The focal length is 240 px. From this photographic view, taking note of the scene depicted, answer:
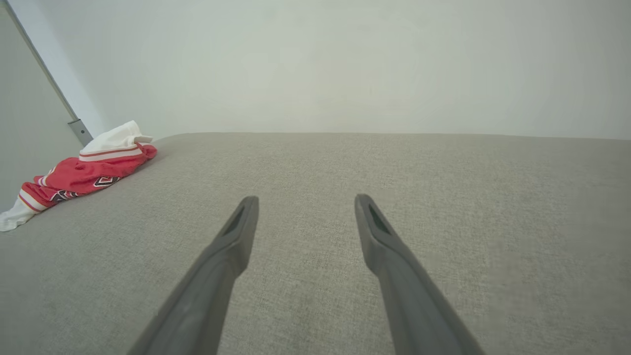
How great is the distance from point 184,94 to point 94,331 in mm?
727

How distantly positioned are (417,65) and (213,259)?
55.2 centimetres

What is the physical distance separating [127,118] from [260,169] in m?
0.88

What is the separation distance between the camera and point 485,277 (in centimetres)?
16.9

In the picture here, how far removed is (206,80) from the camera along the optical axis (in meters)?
0.68

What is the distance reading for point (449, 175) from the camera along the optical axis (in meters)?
0.27

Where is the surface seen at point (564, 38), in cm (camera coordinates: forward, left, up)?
(38.3, -41.9, 26.5)

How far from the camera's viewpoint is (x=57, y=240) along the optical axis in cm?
29.8

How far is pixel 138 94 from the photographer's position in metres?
0.81

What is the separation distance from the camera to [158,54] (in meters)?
0.69

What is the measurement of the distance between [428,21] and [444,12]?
29mm

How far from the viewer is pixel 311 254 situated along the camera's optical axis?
21.1 centimetres

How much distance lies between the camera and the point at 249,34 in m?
0.57

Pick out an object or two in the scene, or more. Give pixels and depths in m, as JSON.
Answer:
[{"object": "garment", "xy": [84, 173], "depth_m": 0.374}]

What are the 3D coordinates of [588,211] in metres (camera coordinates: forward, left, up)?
(0.197, -0.233, -0.014)

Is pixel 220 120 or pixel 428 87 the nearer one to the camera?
pixel 428 87

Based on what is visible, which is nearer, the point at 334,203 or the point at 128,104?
the point at 334,203

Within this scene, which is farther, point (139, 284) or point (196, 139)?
point (196, 139)
